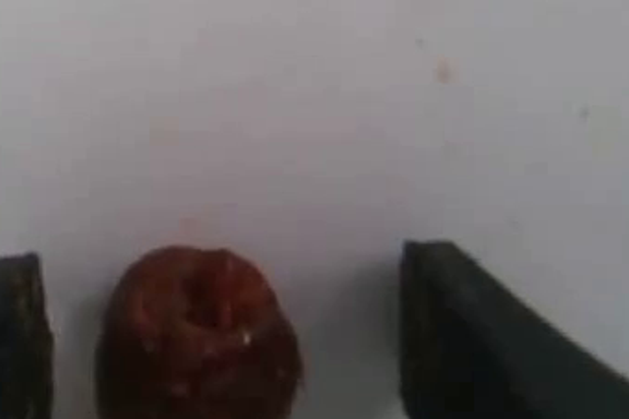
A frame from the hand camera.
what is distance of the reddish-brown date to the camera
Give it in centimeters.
Roughly 10.9 cm from the viewpoint.
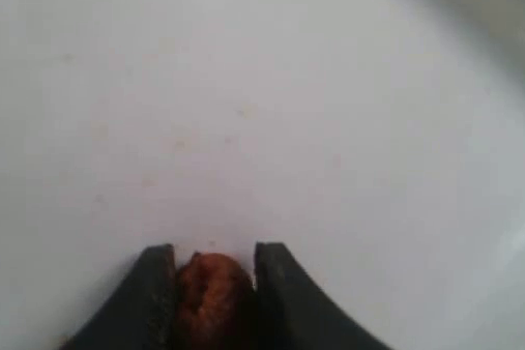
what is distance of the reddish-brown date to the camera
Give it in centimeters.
Roughly 10.1 cm from the viewpoint.
